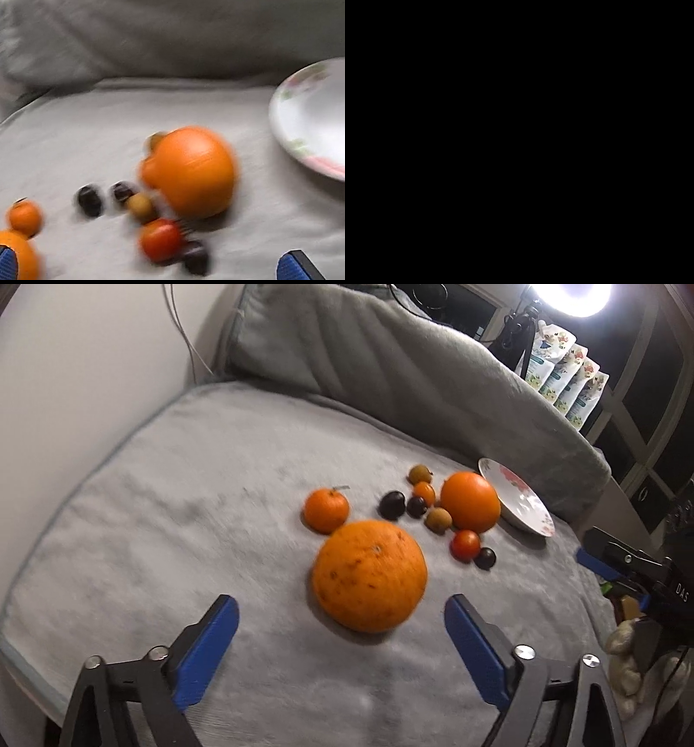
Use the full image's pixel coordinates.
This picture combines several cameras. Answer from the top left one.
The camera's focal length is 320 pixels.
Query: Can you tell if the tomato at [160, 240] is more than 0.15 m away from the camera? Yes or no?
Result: Yes
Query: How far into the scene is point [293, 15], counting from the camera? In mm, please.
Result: ~282 mm
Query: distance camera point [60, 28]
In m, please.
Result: ~0.423 m
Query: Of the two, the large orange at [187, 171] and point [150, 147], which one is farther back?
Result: Point [150, 147]
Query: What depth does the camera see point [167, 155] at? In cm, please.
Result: ~22.9 cm
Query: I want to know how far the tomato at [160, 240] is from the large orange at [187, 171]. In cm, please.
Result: ~5.2 cm
